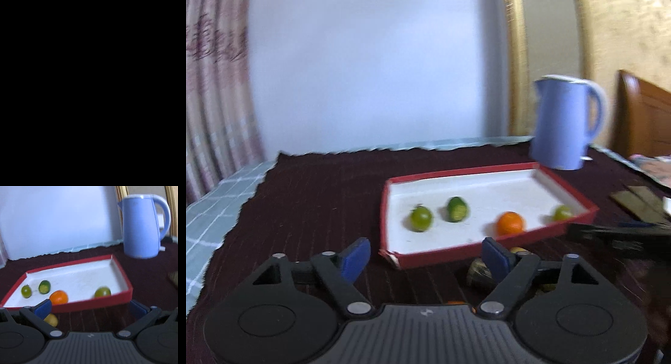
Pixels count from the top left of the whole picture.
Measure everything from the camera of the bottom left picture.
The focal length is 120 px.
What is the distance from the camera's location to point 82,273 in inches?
14.62

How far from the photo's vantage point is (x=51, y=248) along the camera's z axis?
993 mm

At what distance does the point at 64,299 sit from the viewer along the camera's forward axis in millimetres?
241

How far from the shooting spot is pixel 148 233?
0.364 meters

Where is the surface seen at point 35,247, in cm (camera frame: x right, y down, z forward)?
(-50.3, -26.1, 100.8)

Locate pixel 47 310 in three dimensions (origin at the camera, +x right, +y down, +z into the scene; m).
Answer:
(-0.045, 0.038, 0.116)

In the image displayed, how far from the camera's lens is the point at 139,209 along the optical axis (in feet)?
1.093

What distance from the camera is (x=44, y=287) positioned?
0.992 feet

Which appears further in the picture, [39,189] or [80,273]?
[39,189]

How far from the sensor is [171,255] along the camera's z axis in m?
0.366

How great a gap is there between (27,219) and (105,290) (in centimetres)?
102.9

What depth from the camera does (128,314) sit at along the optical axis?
0.202 meters

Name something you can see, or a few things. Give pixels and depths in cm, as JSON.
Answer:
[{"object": "white floor", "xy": [78, 275], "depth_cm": 36.2}, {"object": "cut green fruit", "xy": [44, 287], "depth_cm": 30.2}, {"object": "blue kettle", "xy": [143, 225], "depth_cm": 35.6}, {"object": "yellow fruit", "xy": [51, 320], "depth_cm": 19.9}, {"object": "green tomato", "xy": [26, 291], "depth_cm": 29.6}, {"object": "orange fruit", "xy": [58, 297], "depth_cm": 24.0}]

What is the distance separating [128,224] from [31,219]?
88.3cm

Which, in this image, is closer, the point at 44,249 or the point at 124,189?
the point at 124,189

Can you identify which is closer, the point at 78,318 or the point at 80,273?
the point at 78,318

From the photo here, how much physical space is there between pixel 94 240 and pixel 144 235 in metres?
0.569

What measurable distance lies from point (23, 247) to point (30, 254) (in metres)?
0.105
